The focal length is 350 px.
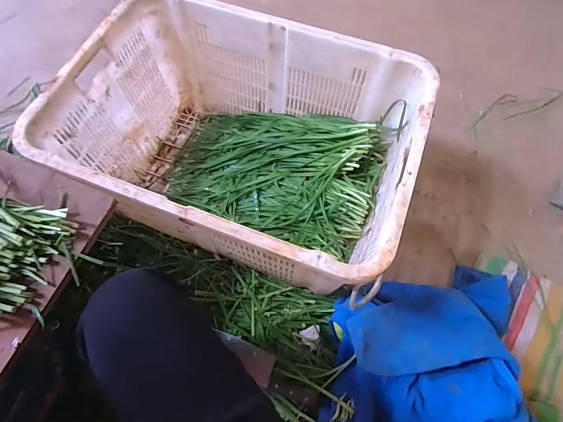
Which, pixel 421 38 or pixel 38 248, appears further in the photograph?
pixel 421 38

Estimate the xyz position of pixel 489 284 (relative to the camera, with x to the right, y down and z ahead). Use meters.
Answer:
(0.466, 0.165, 0.814)

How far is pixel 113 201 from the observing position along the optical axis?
556mm

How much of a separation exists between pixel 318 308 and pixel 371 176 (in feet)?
1.053

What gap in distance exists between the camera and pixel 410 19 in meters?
1.213

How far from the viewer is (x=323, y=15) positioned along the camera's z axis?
3.990ft

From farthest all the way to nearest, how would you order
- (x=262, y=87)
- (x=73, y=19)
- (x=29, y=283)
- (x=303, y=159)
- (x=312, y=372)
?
(x=73, y=19), (x=262, y=87), (x=303, y=159), (x=312, y=372), (x=29, y=283)

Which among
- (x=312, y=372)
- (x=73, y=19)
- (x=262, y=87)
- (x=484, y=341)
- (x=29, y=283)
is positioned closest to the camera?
(x=29, y=283)

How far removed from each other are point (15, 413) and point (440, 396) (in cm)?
71.9

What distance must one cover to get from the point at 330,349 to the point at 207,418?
0.445 metres

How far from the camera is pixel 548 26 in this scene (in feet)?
4.049

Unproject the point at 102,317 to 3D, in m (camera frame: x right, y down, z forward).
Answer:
(-0.215, 0.127, 0.420)

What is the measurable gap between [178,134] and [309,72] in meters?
0.449

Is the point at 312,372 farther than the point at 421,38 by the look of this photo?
No

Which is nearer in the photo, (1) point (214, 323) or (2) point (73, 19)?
(1) point (214, 323)

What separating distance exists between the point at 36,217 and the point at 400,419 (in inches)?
28.33

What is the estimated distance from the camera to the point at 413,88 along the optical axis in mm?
721

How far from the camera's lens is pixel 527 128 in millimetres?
1083

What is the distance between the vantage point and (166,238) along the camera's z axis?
2.762 feet

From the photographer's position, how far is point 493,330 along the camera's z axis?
26.76 inches

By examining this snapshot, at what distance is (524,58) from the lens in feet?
3.878

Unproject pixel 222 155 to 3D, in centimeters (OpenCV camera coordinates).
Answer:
(-16.1, -14.9, 94.7)

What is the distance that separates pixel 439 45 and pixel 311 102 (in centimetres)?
59.2
